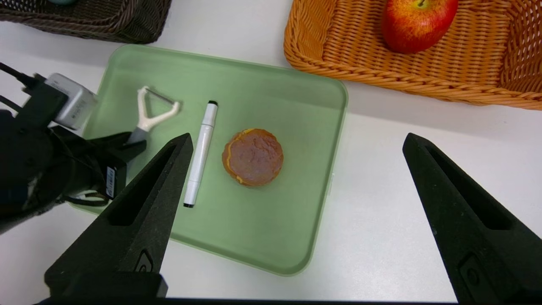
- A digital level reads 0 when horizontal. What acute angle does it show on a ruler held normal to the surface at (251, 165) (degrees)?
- About 68°
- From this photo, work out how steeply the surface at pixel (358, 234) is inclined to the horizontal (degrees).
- About 0°
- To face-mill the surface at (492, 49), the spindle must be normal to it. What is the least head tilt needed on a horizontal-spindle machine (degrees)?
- About 86°
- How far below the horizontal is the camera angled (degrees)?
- About 75°
